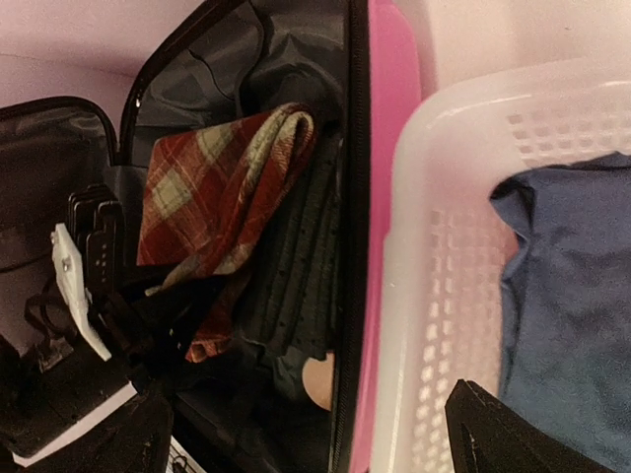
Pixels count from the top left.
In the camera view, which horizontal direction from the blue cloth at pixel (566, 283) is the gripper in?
Left
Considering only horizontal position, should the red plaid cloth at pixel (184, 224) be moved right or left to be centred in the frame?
Right
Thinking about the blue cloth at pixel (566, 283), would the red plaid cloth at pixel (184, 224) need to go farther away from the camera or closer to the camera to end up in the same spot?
Closer
